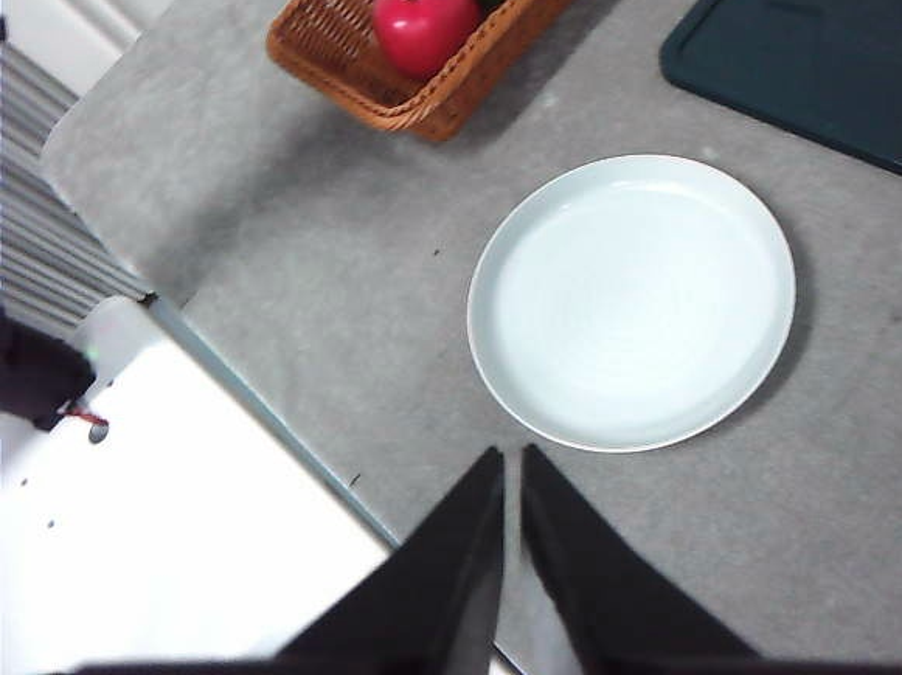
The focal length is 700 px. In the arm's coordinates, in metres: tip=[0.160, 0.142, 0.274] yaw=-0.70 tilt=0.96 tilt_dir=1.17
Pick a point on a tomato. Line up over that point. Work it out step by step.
Tomato: pixel (423, 17)
Going straight down, the gripper lands at: (715, 620)
Error right in the picture ~ -0.125 m
Error up in the picture ~ 0.358 m
Picture right, in the arm's axes = (cos(yaw), sin(yaw)) = (cos(-0.70), sin(-0.70)) = (0.765, -0.644)
Picture up, in the arm's axes = (-sin(yaw), cos(yaw)) = (0.644, 0.765)
Move = error right * picture right + error up * picture up = -0.125 * (0.765, -0.644) + 0.358 * (0.644, 0.765) = (0.135, 0.354) m
New position = tip + move = (0.160, 0.142) + (0.135, 0.354) = (0.295, 0.496) m
Distance to move = sqrt(0.135**2 + 0.354**2) = 0.379 m
Lined up already (within 0.02 m)? 0.379 >= 0.02, so no
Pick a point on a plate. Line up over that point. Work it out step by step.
Plate: pixel (632, 301)
Going straight down, the gripper lands at: (715, 620)
Error right in the picture ~ -0.022 m
Error up in the picture ~ 0.169 m
Picture right, in the arm's axes = (cos(yaw), sin(yaw)) = (cos(-0.70), sin(-0.70)) = (0.765, -0.644)
Picture up, in the arm's axes = (-sin(yaw), cos(yaw)) = (0.644, 0.765)
Move = error right * picture right + error up * picture up = -0.022 * (0.765, -0.644) + 0.169 * (0.644, 0.765) = (0.092, 0.143) m
New position = tip + move = (0.160, 0.142) + (0.092, 0.143) = (0.252, 0.285) m
Distance to move = sqrt(0.092**2 + 0.143**2) = 0.170 m
Lined up already (within 0.02 m)? 0.170 >= 0.02, so no
